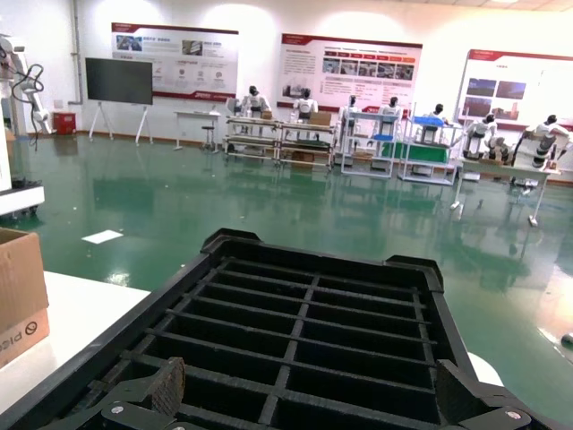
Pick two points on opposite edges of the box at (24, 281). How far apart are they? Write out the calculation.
Physical size: about 17.0 cm
Edges: (24, 232), (24, 351)
Size in pixels = 351 - 232 = 119 px
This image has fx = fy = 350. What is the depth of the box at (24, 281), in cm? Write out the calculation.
Distance from the camera = focal length * physical size / size in pixels = 350 * 17.0 / 119 = 50.0 cm
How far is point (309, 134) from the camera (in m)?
5.810
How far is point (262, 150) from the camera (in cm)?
615.1
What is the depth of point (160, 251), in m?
2.580
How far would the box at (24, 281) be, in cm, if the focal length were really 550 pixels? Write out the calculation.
Distance from the camera = focal length * physical size / size in pixels = 550 * 17.0 / 119 = 78.6 cm
